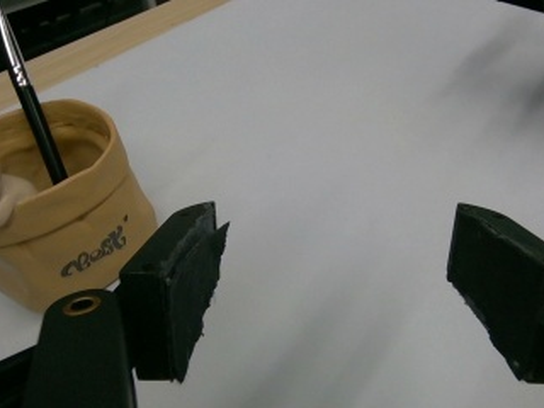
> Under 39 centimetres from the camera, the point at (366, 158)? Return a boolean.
true
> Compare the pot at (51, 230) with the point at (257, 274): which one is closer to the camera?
Should be the pot at (51, 230).
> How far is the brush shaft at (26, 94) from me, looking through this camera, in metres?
It's roughly 0.180 metres from the lens.
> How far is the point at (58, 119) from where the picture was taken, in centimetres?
19.8 centimetres from the camera.
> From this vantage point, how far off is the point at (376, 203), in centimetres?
It's about 24.4 centimetres away.
